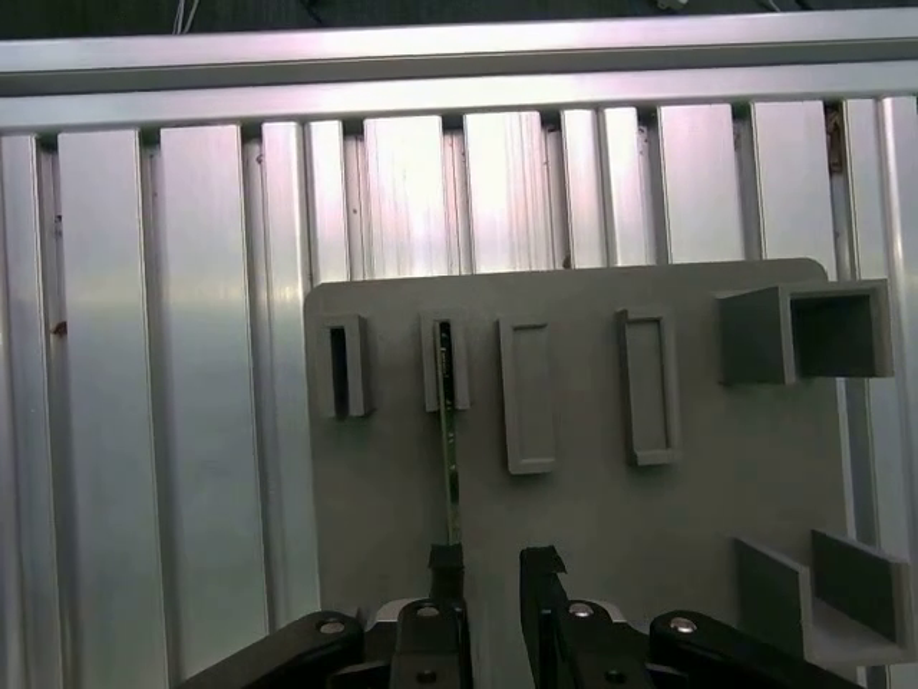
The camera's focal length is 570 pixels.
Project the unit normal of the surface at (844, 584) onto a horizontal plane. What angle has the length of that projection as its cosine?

4 deg

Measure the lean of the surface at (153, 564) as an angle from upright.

90 deg

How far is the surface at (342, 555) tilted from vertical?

88 deg

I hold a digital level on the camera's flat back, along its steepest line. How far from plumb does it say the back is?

87 deg

